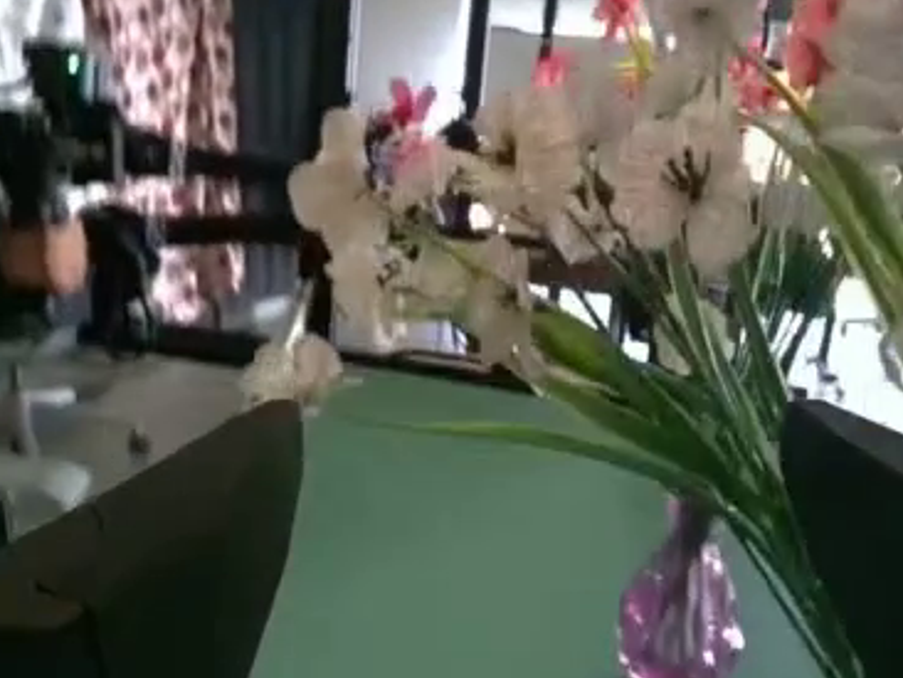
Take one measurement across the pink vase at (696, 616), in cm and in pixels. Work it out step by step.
True size ≈ 6.4 cm
Edges: (629, 583), (743, 640)
Size in the image = √((743 − 629)² + (640 − 583)²) = 127 px
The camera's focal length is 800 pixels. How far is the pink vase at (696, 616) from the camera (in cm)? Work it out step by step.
Depth = focal length × true size / size in the image = 800 × 6.4 / 127 = 40.3 cm
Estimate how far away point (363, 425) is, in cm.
74.4
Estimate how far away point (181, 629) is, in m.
0.07
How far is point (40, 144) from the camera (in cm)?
60.8
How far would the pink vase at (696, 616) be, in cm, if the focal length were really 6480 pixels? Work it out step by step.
Depth = focal length × true size / size in the image = 6480 × 6.4 / 127 = 326.6 cm
